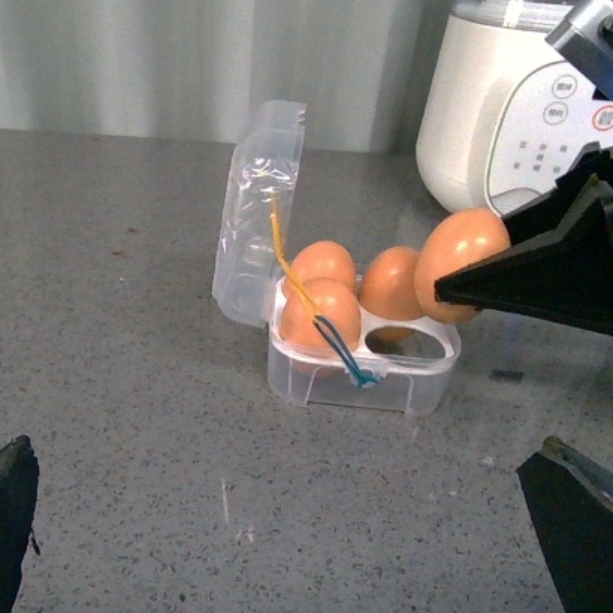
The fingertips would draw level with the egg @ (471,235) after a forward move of 0.18 m.
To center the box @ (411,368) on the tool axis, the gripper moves 0.09 m right and 0.10 m down.
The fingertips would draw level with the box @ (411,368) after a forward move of 0.18 m.
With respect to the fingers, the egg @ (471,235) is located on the right.
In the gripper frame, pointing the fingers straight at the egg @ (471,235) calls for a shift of 0.11 m right and 0.03 m down.
